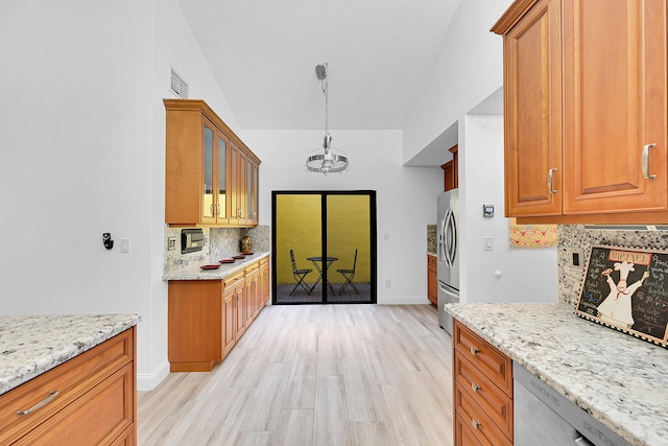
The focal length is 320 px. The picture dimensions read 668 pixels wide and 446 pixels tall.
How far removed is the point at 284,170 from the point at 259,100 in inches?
48.3

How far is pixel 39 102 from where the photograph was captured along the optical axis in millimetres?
2705

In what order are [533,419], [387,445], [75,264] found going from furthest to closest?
[75,264]
[387,445]
[533,419]

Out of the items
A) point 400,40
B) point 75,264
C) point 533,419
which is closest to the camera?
point 533,419

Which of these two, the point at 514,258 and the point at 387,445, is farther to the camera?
the point at 514,258

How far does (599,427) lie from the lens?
787mm

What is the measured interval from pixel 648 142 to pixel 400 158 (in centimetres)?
488

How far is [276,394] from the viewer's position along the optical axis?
101 inches

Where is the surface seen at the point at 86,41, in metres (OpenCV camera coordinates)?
(-2.07, -1.52, 2.71)

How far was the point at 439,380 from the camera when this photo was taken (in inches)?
110

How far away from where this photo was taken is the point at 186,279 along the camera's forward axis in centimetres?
290

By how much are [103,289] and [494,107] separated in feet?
12.1

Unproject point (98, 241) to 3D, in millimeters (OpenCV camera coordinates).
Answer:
(-1938, 155, 2676)

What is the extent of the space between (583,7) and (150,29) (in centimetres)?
296

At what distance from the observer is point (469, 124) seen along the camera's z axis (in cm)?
313

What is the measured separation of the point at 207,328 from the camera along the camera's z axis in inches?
116

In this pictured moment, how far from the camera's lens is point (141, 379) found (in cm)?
264

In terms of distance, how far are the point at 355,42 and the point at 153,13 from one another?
2.15 metres

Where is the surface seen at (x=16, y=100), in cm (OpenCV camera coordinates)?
(-265, -102, 271)

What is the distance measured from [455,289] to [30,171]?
4.29m

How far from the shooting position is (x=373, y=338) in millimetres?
3889
